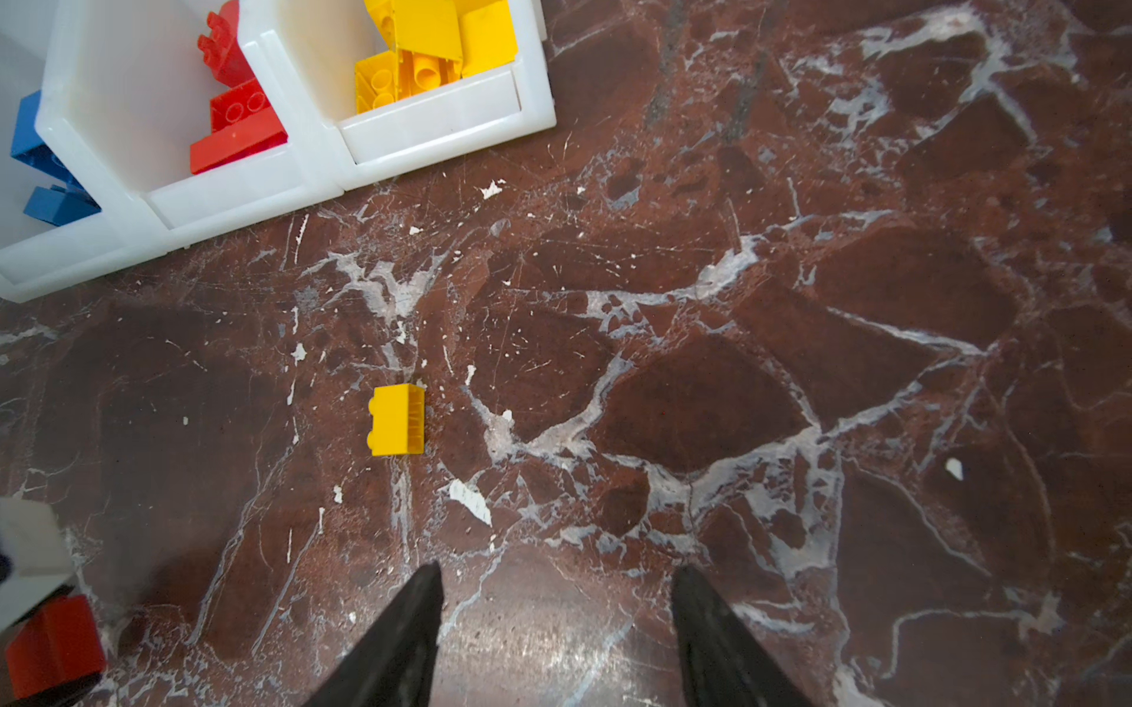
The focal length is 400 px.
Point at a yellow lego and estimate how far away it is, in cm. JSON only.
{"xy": [398, 401], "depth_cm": 19.5}
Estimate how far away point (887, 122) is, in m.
0.190
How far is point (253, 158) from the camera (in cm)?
21.0
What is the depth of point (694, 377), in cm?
18.4
